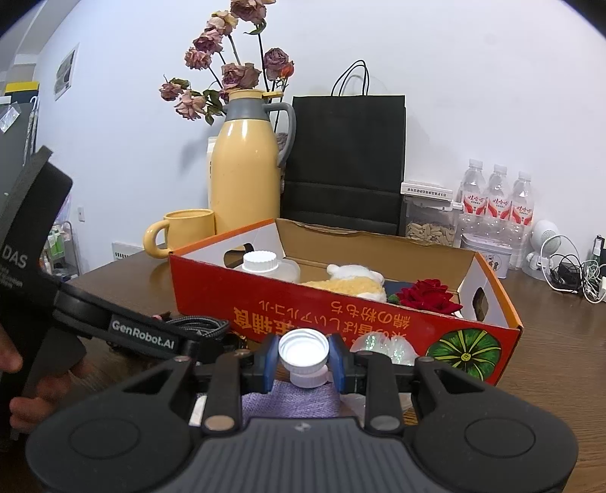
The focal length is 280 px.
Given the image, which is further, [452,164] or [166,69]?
[166,69]

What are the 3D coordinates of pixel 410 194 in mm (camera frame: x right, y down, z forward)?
(193, -143, 468)

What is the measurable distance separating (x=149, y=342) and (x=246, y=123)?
17.81 inches

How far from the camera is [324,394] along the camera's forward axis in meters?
0.187

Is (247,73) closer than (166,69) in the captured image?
Yes

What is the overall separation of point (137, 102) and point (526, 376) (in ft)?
4.422

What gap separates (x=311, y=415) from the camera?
16.8 cm

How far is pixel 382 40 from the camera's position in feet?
1.629

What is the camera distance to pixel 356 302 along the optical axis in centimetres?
19.8

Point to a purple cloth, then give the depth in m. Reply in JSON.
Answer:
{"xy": [291, 399], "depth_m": 0.183}

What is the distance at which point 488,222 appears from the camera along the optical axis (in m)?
0.511

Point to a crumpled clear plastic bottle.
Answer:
(378, 347)

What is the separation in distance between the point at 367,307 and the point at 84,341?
0.282m

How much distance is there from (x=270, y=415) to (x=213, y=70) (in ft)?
3.039

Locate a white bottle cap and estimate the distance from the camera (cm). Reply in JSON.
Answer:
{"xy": [303, 347], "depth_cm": 13.1}

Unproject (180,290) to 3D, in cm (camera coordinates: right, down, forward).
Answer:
(-13.0, 1.7, 27.7)

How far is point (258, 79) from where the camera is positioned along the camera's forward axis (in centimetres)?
50.1

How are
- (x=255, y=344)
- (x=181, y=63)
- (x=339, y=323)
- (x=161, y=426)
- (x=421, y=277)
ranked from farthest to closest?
(x=181, y=63) → (x=421, y=277) → (x=255, y=344) → (x=339, y=323) → (x=161, y=426)

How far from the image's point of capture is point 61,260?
1.361 metres

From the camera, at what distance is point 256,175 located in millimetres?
481
